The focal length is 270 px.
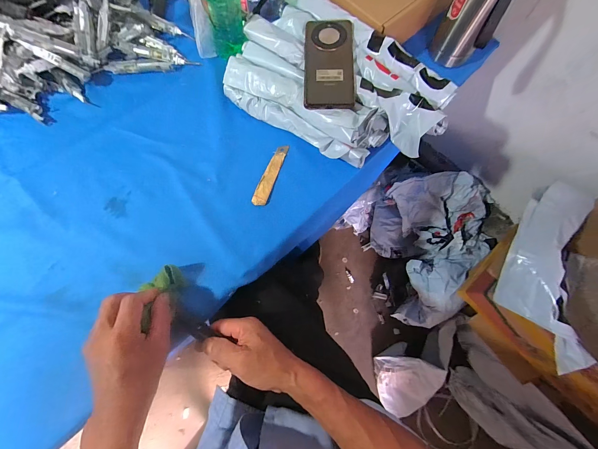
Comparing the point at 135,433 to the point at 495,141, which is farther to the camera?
the point at 495,141

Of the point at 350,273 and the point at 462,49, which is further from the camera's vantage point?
the point at 350,273

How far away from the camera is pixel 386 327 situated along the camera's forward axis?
0.957 metres

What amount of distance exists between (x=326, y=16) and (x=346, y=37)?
0.069 m

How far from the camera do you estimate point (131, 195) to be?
0.422m

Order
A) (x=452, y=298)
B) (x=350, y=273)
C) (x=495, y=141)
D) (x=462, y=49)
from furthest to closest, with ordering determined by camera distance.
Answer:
1. (x=350, y=273)
2. (x=452, y=298)
3. (x=495, y=141)
4. (x=462, y=49)

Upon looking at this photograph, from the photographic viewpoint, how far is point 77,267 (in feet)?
1.278

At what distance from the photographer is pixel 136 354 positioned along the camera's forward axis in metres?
0.284

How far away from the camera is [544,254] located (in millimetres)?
459

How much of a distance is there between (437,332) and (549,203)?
1.582ft

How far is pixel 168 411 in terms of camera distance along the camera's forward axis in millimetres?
852

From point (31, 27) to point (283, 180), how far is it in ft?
1.523

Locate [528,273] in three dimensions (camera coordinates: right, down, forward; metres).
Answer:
(0.400, 0.086, 0.467)

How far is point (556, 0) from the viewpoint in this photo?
0.457 metres

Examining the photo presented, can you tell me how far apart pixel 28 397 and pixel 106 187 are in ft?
0.960

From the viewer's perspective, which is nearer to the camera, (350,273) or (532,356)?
(532,356)

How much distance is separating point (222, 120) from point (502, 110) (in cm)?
64.0

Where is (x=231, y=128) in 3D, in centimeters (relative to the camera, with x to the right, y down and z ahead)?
(-11.7, -16.6, 46.2)

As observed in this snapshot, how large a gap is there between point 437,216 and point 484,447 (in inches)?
30.23

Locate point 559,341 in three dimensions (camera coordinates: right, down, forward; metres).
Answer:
(0.431, 0.194, 0.444)

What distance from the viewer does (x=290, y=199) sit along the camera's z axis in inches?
16.64

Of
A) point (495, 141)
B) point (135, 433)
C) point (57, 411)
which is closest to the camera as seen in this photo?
point (135, 433)

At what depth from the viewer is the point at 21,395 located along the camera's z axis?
1.125 feet
